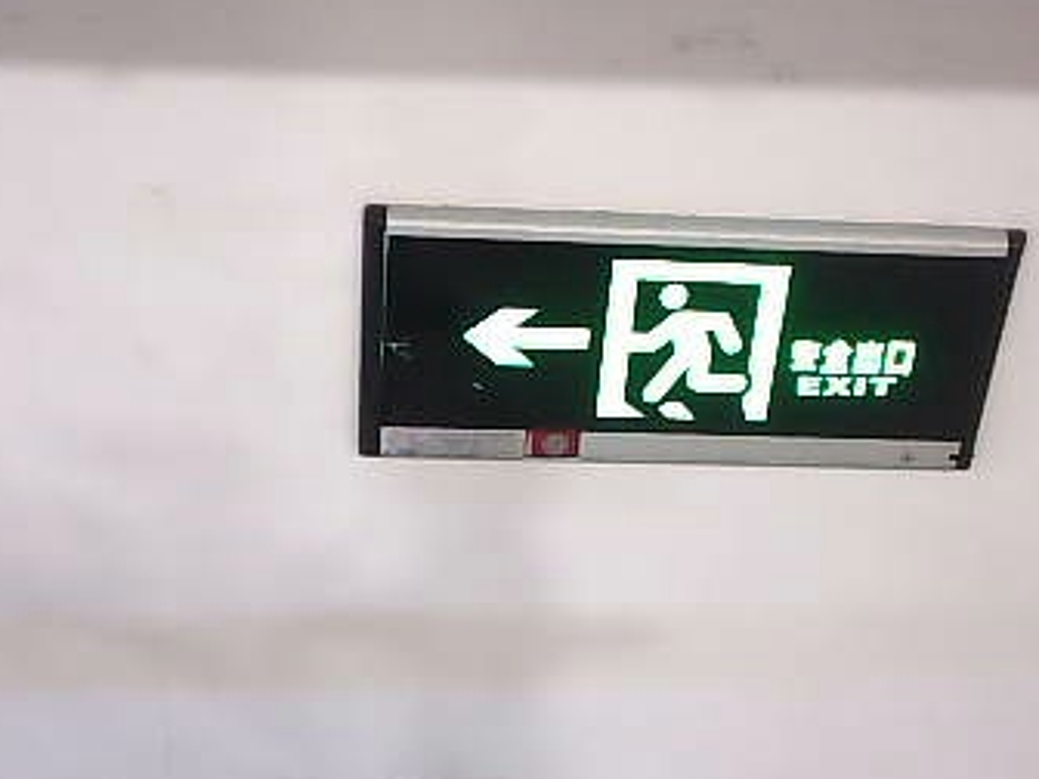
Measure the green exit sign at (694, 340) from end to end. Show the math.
Actual size: about 37.2 cm
Edges: (362, 329), (992, 351)
Size in pixels = sqrt((992 - 362)^2 + (351 - 329)^2) = 630 px
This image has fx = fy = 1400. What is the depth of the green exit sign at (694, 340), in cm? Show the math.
Depth = focal length * actual size / size in pixels = 1400 * 37.2 / 630 = 82.7 cm
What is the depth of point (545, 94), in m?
0.75
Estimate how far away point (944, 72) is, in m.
0.76
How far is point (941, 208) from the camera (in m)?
0.80
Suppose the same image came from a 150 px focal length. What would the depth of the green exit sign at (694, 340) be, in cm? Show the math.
Depth = focal length * actual size / size in pixels = 150 * 37.2 / 630 = 8.9 cm
